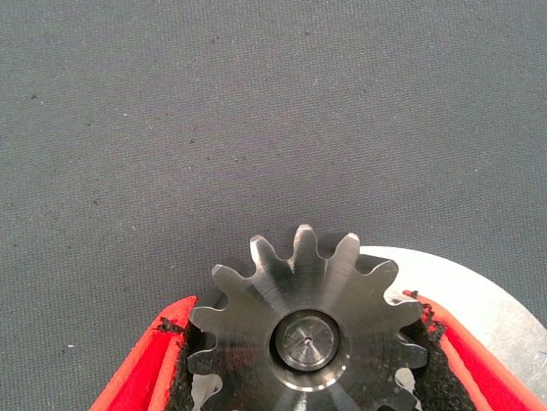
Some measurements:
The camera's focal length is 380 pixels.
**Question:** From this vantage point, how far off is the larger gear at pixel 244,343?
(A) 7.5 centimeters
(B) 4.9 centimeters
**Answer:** (A) 7.5 centimeters

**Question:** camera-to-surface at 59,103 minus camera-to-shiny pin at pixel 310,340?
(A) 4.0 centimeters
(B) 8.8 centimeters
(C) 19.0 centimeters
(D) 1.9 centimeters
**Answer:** (A) 4.0 centimeters

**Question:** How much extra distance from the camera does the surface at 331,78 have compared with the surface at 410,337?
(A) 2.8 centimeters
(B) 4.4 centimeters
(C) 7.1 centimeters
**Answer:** (B) 4.4 centimeters

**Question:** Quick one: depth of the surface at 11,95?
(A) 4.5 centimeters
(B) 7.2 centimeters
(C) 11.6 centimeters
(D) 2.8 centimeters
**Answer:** (C) 11.6 centimeters

